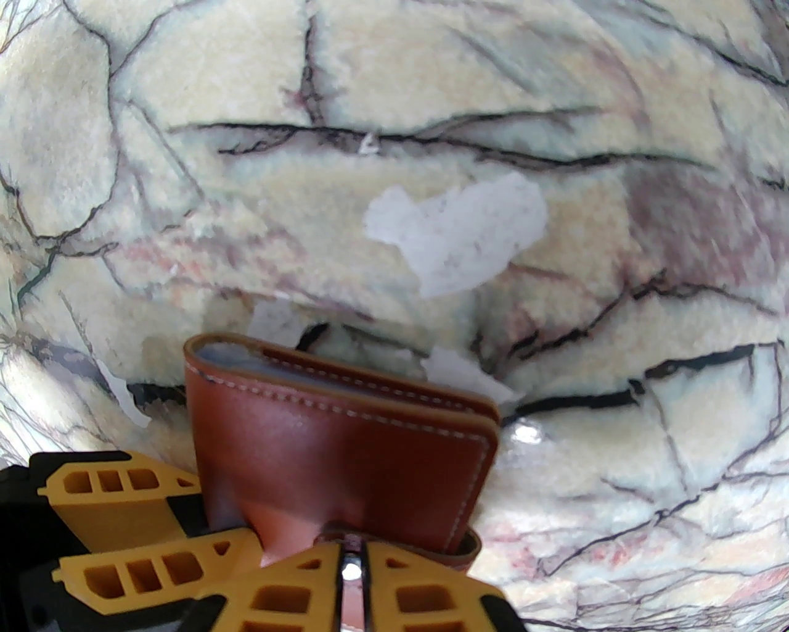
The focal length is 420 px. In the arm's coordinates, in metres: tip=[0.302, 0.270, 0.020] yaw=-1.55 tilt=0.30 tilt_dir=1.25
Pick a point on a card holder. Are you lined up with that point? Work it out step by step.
Card holder: pixel (305, 442)
Going straight down, the gripper lands at: (366, 522)
Gap right in the image: about -0.014 m
Gap up in the image: about 0.022 m
Image right, in the arm's axes = (cos(yaw), sin(yaw)) = (cos(-1.55), sin(-1.55)) = (0.021, -1.000)
Image up, in the arm's axes = (-sin(yaw), cos(yaw)) = (1.000, 0.021)
Move = gap right * image right + gap up * image up = -0.014 * (0.021, -1.000) + 0.022 * (1.000, 0.021) = (0.022, 0.014) m
Target = tip + move = (0.302, 0.270) + (0.022, 0.014) = (0.324, 0.284) m
Length of the move = sqrt(0.022^2 + 0.014^2) = 0.026 m
Lined up (within 0.02 m)? 0.026 >= 0.02, so no
